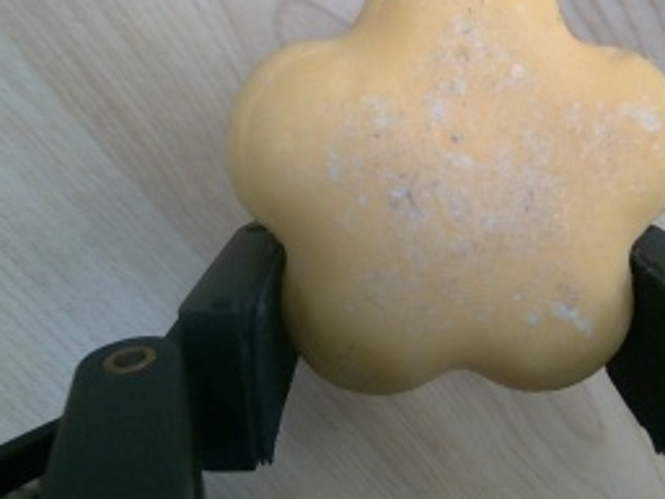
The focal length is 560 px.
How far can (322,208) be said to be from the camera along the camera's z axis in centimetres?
7.5

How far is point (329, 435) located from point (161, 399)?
0.075 m

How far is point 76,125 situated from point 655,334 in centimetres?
11.5

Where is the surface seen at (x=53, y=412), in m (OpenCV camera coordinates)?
(-0.060, 0.036, 0.132)

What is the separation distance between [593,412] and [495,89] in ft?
0.325

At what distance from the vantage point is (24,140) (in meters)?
0.123

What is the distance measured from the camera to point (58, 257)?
0.416 feet

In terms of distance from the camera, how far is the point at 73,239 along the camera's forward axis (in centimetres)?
12.6

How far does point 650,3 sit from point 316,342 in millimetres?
107

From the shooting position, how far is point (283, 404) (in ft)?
0.282

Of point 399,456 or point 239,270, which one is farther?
point 399,456

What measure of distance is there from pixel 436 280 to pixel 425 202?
0.011m

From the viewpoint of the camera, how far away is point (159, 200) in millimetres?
125

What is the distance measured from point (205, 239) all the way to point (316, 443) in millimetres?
54

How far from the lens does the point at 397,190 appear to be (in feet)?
0.238

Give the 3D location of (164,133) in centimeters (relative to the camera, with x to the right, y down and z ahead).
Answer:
(-3.4, -2.4, 12.2)

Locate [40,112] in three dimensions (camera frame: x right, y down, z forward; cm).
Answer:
(-5.8, -2.8, 12.2)

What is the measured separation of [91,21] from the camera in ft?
0.389

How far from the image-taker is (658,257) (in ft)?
0.256

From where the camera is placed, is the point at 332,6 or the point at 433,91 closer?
the point at 433,91

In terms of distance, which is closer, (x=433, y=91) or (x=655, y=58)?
(x=433, y=91)
